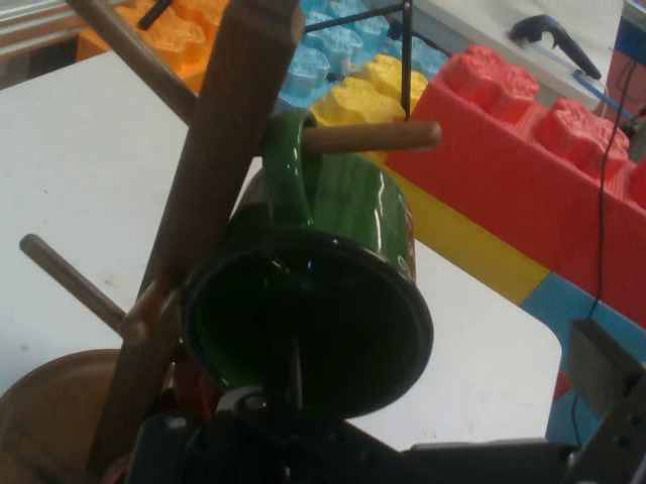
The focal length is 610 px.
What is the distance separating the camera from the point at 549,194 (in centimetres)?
83.8

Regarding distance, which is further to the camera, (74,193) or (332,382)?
(74,193)

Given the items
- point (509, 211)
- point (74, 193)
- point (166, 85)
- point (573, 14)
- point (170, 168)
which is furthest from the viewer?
point (573, 14)

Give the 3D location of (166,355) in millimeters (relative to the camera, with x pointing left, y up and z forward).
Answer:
(74, -54, 285)

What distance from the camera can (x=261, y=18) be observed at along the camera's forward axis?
0.175 meters

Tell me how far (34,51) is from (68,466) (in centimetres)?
62.3

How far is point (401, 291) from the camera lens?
0.664 feet

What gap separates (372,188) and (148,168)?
0.403 meters

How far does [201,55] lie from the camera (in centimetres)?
91.4

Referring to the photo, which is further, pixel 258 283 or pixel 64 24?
pixel 64 24

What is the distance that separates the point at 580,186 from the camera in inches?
32.10

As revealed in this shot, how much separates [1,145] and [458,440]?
0.463 metres

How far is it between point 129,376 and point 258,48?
18.4cm

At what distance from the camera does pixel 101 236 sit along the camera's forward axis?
508 mm

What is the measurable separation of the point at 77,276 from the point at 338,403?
0.129 m

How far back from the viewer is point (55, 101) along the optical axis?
1.976 feet

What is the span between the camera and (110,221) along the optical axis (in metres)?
0.524

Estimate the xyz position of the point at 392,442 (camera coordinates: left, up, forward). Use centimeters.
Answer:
(-5.3, -15.7, 47.8)

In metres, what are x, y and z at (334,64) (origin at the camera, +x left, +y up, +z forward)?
(-0.018, 0.307, 1.061)

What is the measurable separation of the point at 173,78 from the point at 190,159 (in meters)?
0.027

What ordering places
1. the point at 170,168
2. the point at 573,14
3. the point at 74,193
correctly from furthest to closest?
the point at 573,14 → the point at 170,168 → the point at 74,193

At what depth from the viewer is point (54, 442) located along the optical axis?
36.2 cm

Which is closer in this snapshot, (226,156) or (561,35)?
(226,156)
